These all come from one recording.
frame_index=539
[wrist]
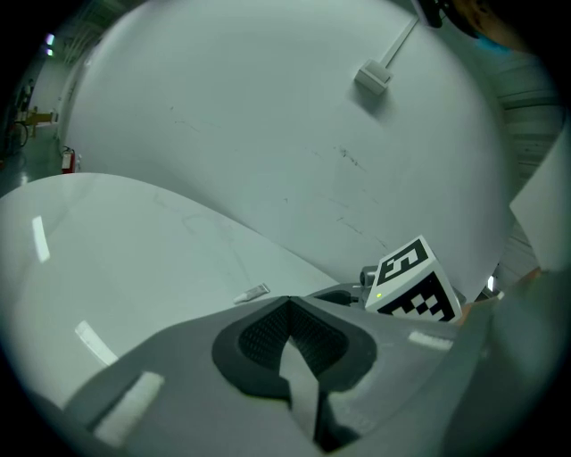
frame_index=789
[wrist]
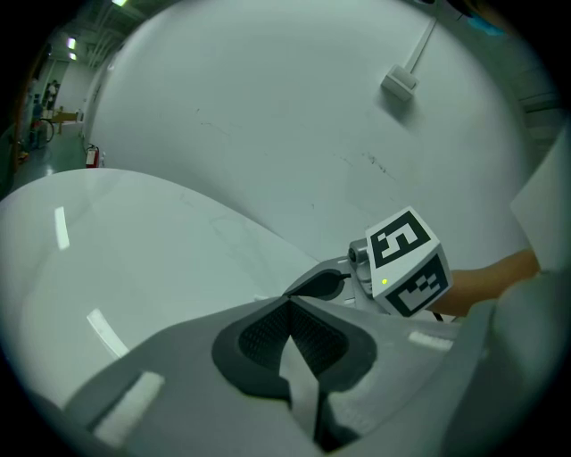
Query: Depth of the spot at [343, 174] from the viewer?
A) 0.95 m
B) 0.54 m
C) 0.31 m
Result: C
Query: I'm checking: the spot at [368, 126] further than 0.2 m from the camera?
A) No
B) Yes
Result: B
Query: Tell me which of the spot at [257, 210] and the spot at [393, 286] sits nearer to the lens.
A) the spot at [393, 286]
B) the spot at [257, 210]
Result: A
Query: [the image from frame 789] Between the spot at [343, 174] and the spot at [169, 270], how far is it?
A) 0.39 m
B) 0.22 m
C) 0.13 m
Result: A
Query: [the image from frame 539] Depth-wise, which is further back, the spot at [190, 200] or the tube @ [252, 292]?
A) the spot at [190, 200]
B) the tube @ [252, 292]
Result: A
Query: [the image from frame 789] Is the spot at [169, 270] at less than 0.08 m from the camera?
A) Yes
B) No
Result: B
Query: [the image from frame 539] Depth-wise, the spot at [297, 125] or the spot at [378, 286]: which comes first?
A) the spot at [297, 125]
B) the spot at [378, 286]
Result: B
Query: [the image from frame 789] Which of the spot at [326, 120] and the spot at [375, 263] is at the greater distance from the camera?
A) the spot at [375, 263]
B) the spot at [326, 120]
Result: B
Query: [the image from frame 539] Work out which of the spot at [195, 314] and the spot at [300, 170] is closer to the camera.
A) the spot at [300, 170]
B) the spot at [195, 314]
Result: B
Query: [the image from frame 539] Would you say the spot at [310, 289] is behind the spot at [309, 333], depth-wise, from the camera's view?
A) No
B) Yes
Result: B
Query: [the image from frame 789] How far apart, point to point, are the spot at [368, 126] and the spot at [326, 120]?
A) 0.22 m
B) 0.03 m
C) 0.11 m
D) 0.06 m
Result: C
